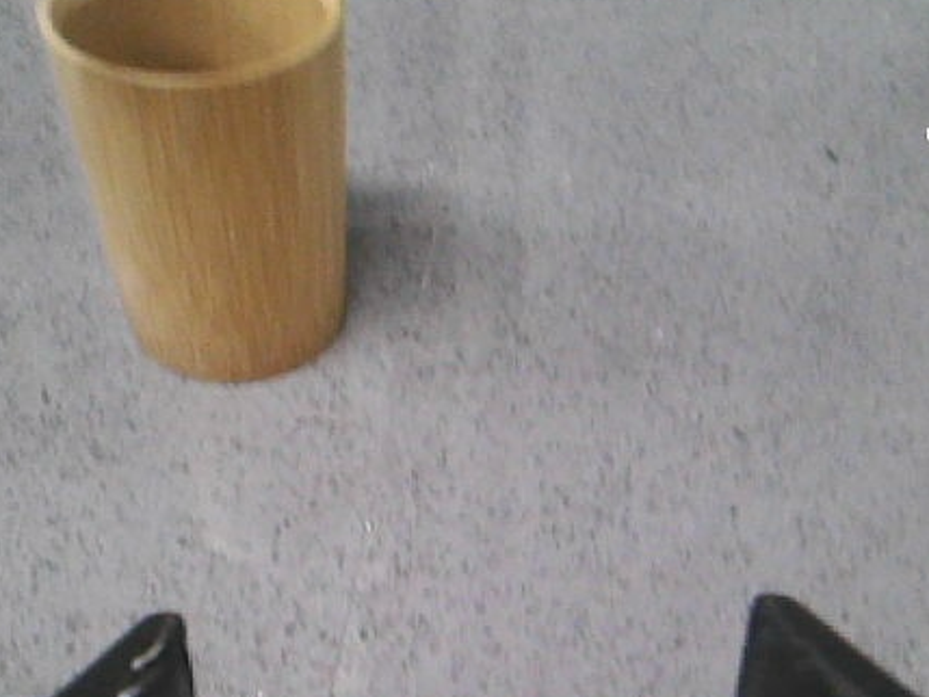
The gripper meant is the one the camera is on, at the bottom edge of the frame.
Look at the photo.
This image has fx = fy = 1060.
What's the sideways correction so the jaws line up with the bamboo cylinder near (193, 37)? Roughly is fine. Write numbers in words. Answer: Nine centimetres to the left
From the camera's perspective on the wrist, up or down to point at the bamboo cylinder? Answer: Up
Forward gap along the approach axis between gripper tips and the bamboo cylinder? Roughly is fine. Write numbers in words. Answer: Twenty-five centimetres
